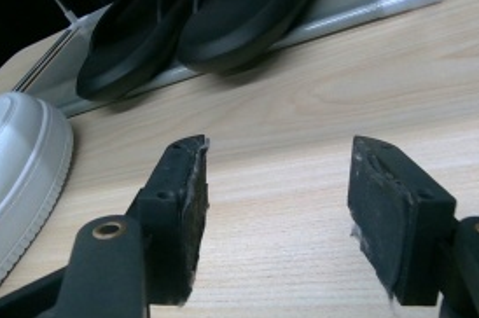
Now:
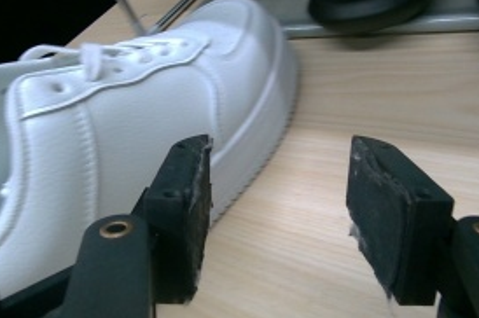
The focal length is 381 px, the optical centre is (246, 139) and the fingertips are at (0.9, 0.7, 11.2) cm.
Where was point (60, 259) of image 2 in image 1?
out of view
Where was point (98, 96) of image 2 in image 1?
out of view
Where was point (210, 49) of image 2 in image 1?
out of view
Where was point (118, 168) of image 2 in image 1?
out of view
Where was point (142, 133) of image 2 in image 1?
out of view
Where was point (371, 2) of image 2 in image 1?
[110, 73]
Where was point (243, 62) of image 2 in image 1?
out of view
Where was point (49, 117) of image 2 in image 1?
out of view
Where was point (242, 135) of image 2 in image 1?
out of view
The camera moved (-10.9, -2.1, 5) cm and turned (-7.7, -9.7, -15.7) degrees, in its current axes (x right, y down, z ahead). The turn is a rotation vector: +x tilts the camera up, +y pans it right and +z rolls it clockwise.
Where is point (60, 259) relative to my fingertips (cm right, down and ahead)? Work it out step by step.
Same point in image 1: out of view, so can't triangulate
Depth by eye ≈ 13.7 cm
Right of the camera = (x - centre x) * depth / focal length = (60 - 246) * 13.7 / 381 = -6.7 cm
Down from the camera = (y - centre y) * depth / focal length = (259 - 139) * 13.7 / 381 = 4.3 cm
Offset = (right, down, depth) - fingertips = (-6.7, 4.3, 13.7) - (0.9, 0.7, 11.2) = (-7.6, 3.6, 2.5) cm
Between the fingers? no
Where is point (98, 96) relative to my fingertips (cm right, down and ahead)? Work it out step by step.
Same point in image 1: out of view, so can't triangulate
Depth by eye ≈ 15.3 cm
Right of the camera = (x - centre x) * depth / focal length = (98 - 246) * 15.3 / 381 = -5.9 cm
Down from the camera = (y - centre y) * depth / focal length = (96 - 139) * 15.3 / 381 = -1.7 cm
Offset = (right, down, depth) - fingertips = (-5.9, -1.7, 15.3) - (0.9, 0.7, 11.2) = (-6.8, -2.4, 4.1) cm
Between the fingers? no
